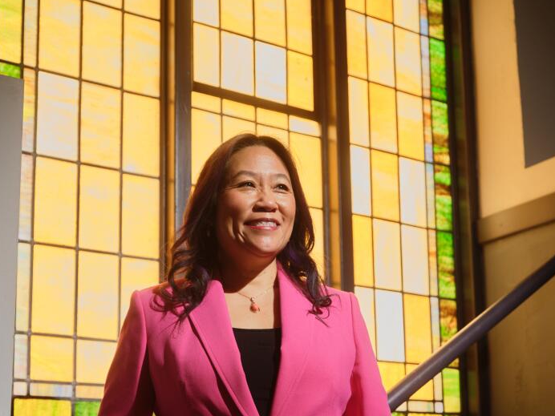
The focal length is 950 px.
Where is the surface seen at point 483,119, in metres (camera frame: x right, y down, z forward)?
(1.30, -0.56, 6.04)

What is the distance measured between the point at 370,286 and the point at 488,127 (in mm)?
1301

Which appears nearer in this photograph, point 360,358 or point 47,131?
point 360,358

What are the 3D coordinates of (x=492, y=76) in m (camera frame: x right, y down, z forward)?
(1.34, -0.82, 5.99)

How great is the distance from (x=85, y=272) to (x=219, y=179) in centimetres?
248

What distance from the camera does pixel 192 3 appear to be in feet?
17.1

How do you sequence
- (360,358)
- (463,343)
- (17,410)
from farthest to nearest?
(17,410) > (463,343) > (360,358)

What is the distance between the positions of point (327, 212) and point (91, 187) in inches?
58.7

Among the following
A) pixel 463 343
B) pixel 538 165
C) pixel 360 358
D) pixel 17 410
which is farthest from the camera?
pixel 538 165

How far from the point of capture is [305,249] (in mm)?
2325

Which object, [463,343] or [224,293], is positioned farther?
[463,343]

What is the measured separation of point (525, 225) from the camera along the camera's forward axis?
555 cm

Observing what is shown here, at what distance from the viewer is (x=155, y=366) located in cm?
207

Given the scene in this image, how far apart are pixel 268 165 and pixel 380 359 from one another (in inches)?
136

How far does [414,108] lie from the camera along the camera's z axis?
19.8 feet

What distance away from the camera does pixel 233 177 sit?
7.35ft

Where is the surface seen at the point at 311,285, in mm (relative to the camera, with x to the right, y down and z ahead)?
(80, 184, 2245)

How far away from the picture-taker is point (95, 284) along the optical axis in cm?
459

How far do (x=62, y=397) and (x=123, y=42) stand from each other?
73.0 inches

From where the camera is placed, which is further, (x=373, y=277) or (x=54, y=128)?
(x=373, y=277)

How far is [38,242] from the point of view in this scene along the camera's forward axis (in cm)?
445

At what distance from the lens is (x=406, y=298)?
18.7 feet

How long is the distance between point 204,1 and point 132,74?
678 mm
